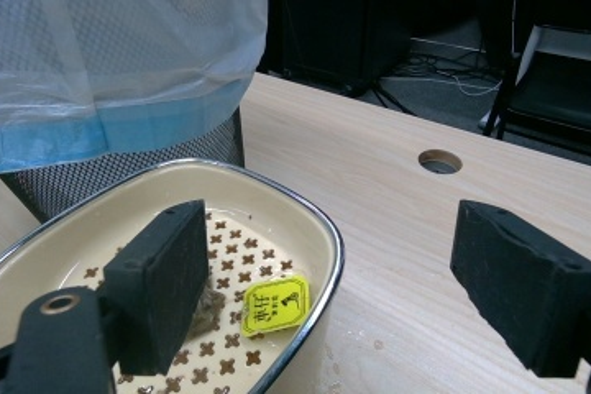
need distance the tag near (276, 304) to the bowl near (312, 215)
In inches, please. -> approximately 1.8 in
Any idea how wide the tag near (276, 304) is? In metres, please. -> approximately 0.033 m
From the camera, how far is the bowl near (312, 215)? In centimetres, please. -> approximately 18.0 cm
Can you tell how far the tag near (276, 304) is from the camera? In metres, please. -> approximately 0.164 m
